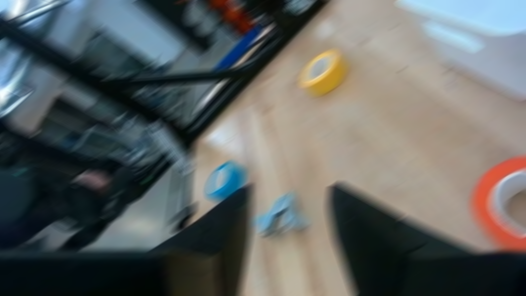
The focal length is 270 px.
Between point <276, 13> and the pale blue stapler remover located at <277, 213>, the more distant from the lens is point <276, 13>.
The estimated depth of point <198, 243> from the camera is 6 cm.
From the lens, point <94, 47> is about 407 cm away.
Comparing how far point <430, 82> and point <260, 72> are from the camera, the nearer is point <430, 82>.
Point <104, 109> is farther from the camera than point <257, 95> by 334 cm.
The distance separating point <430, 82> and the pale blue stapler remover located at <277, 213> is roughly 21 cm.
